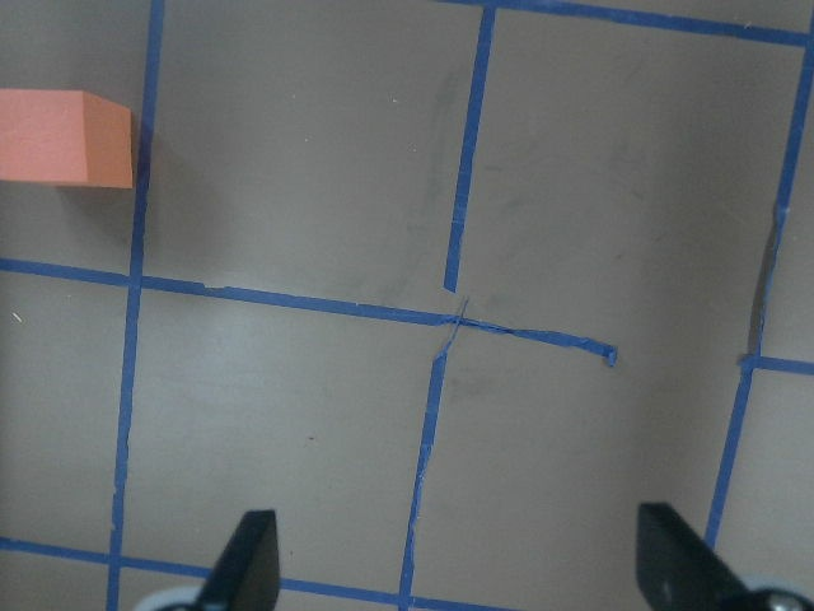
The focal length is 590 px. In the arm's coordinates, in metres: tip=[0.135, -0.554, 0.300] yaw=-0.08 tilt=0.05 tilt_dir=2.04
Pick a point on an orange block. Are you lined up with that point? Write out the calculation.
Orange block: pixel (60, 136)
Spot straight below the gripper: (436, 352)
Error right in the image ≈ -0.245 m
Error up in the image ≈ 0.160 m
Image right, in the arm's axes = (cos(yaw), sin(yaw)) = (cos(-0.08), sin(-0.08)) = (0.997, -0.080)
Image up, in the arm's axes = (-sin(yaw), cos(yaw)) = (0.080, 0.997)
Move = error right × image right + error up × image up = -0.245 × (0.997, -0.080) + 0.160 × (0.080, 0.997) = (-0.231, 0.179) m
New position = tip + move = (0.135, -0.554) + (-0.231, 0.179) = (-0.096, -0.375) m
Distance to move = √((-0.231)² + 0.179²) = 0.292 m
Lined up (within 0.02 m)? 0.292 ≥ 0.02, so no
